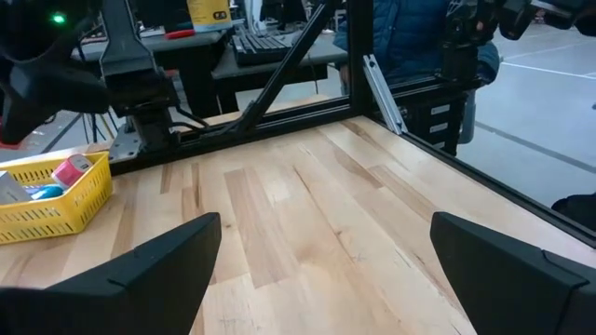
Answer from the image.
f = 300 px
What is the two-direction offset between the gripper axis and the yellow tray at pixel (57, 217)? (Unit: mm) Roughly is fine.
Left by 275 mm, then down by 103 mm.
